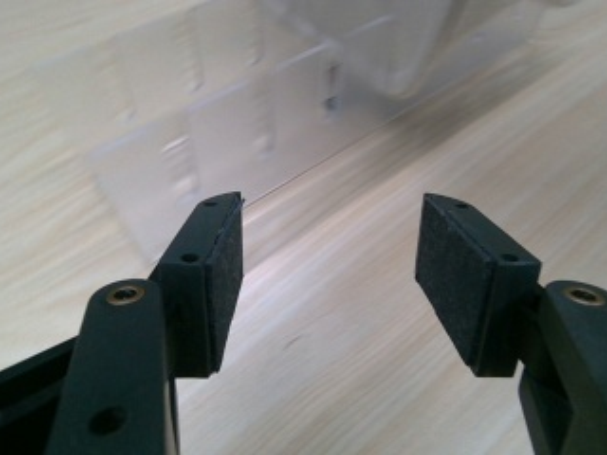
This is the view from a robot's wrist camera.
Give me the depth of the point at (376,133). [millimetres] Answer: 233mm
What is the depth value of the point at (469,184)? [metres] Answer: 0.210m
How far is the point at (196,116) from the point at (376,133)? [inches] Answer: 4.7in
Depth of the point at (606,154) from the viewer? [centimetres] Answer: 22.2cm
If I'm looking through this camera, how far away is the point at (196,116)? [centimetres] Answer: 14.7cm
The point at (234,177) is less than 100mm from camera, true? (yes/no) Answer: no
